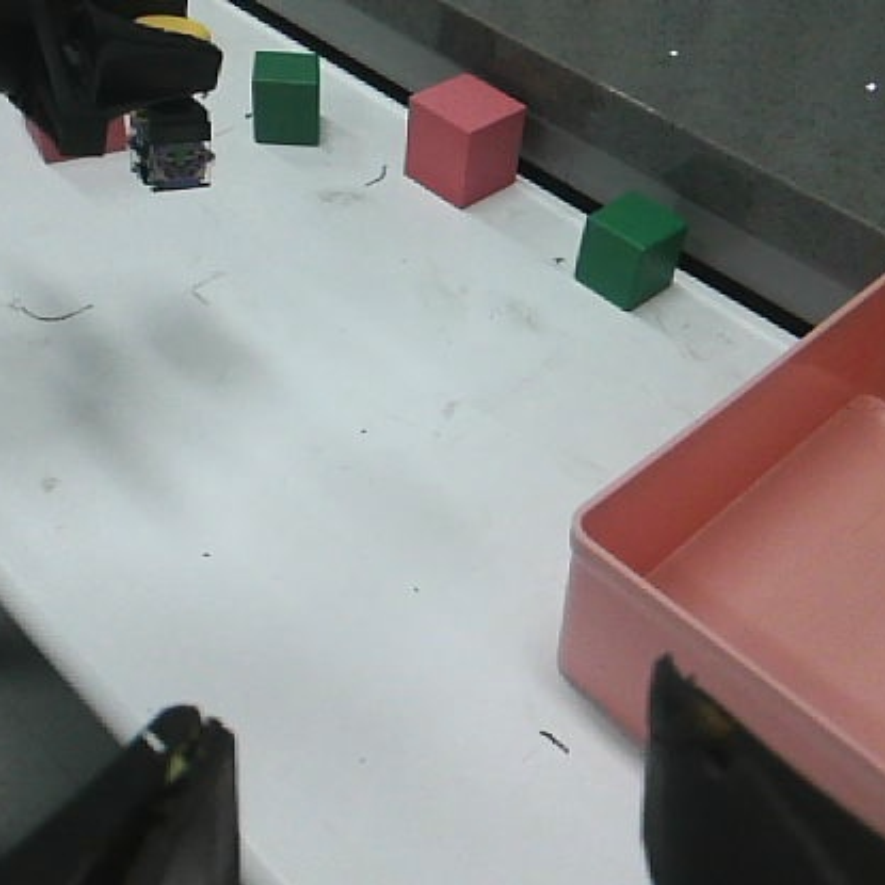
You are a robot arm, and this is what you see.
**Question:** Hauling the green cube at (x=630, y=235) over to the pink cube at (x=465, y=126), which side of the green cube at (x=630, y=235) is the leading side, left or right?
(A) left
(B) right
**Answer:** A

**Question:** Tallying items from right to left across the image, does the green cube at (x=630, y=235) get tallied before the pink cube at (x=465, y=126)?
(A) no
(B) yes
**Answer:** B

